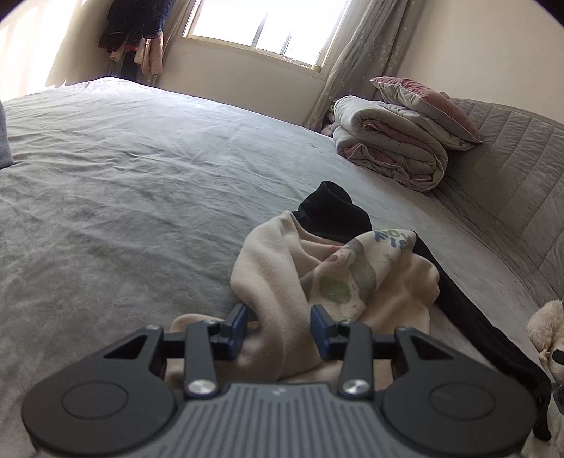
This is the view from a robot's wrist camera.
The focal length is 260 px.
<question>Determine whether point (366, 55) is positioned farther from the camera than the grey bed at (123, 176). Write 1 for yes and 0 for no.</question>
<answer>1</answer>
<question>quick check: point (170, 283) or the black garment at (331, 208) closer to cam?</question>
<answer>point (170, 283)</answer>
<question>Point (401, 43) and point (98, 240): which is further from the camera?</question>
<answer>point (401, 43)</answer>
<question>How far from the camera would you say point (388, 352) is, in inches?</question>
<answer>3.5 inches</answer>
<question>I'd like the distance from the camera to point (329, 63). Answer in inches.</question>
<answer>77.6 inches</answer>
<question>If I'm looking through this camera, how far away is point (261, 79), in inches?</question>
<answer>81.2 inches</answer>
